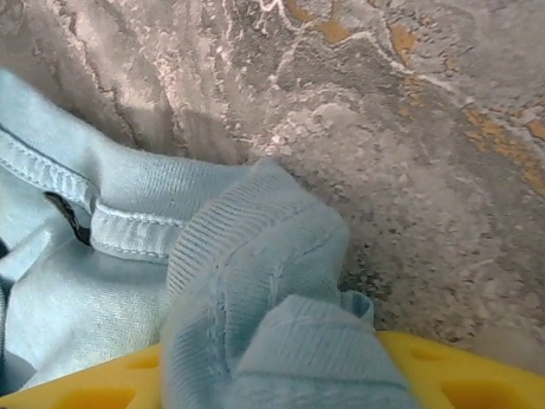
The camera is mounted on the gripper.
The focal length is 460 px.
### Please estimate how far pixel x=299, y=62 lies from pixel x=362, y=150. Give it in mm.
Best guess: 24 millimeters.

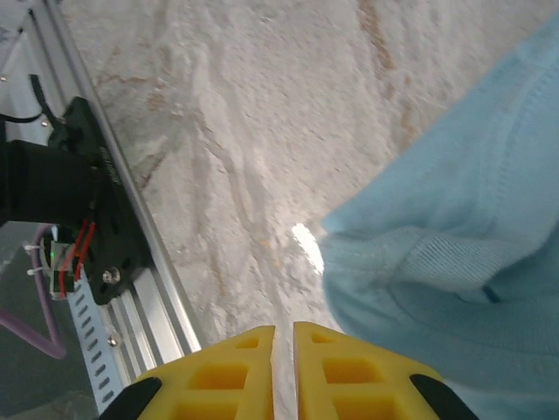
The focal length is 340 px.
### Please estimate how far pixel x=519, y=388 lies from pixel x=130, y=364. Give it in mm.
Best guess: 249 millimeters.

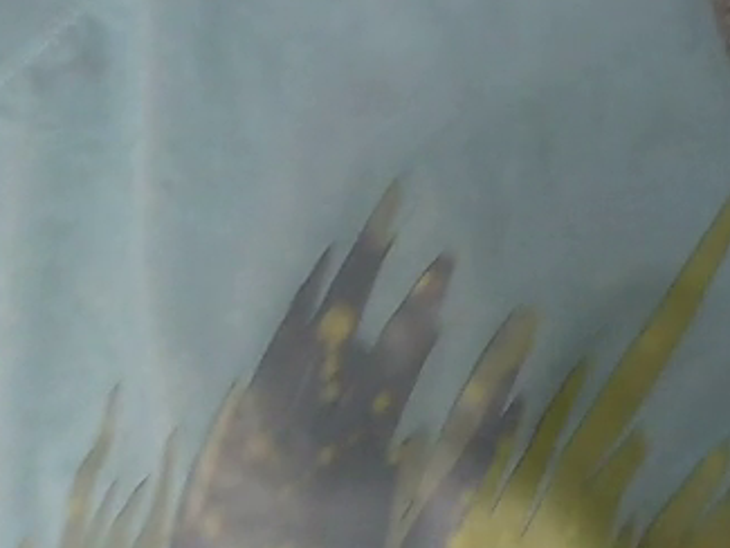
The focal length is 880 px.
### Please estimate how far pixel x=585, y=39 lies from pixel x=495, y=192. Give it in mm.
Best guess: 26 millimeters.

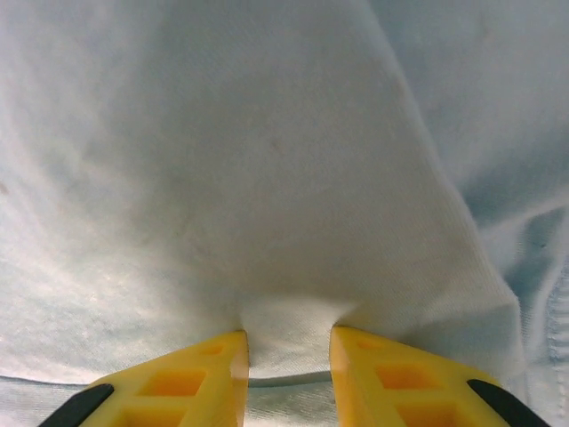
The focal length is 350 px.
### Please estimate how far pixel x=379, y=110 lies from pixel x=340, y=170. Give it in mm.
Best guess: 14 millimeters.

